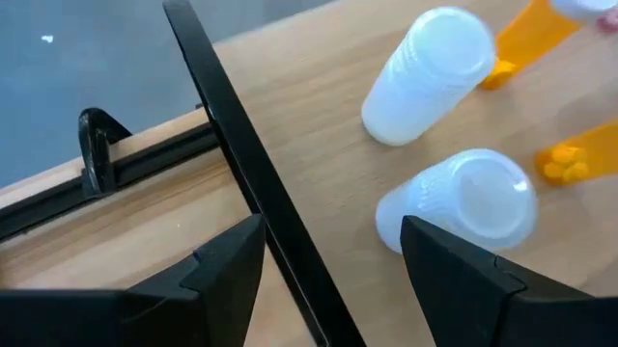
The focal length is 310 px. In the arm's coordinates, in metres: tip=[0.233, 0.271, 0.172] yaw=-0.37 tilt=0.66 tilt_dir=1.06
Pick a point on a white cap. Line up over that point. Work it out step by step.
White cap: at (470, 194)
Spot straight below the gripper: (323, 241)
Offset right in the image: about 0.037 m
Offset up in the image: about 0.009 m
Image right, in the arm's axes = (cos(yaw), sin(yaw)) = (cos(-0.37), sin(-0.37)) = (0.932, -0.362)
Image up, in the arm's axes = (-sin(yaw), cos(yaw)) = (0.362, 0.932)
Move = offset right * image right + offset up * image up = 0.037 * (0.932, -0.362) + 0.009 * (0.362, 0.932) = (0.038, -0.005) m
Target = tip + move = (0.233, 0.271) + (0.038, -0.005) = (0.271, 0.266) m
Distance to move = sqrt(0.038^2 + (-0.005)^2) = 0.038 m
Already lined up (within 0.02 m)? 0.038 >= 0.02, so no
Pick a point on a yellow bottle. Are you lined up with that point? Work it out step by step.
Yellow bottle: at (577, 160)
Spot straight below the gripper: (323, 241)
Offset right in the image: about 0.122 m
Offset up in the image: about 0.038 m
Image right, in the arm's axes = (cos(yaw), sin(yaw)) = (cos(-0.37), sin(-0.37)) = (0.932, -0.362)
Image up, in the arm's axes = (-sin(yaw), cos(yaw)) = (0.362, 0.932)
Move = offset right * image right + offset up * image up = 0.122 * (0.932, -0.362) + 0.038 * (0.362, 0.932) = (0.127, -0.009) m
Target = tip + move = (0.233, 0.271) + (0.127, -0.009) = (0.360, 0.262) m
Distance to move = sqrt(0.127^2 + (-0.009)^2) = 0.127 m
Lined up (within 0.02 m)? 0.127 >= 0.02, so no
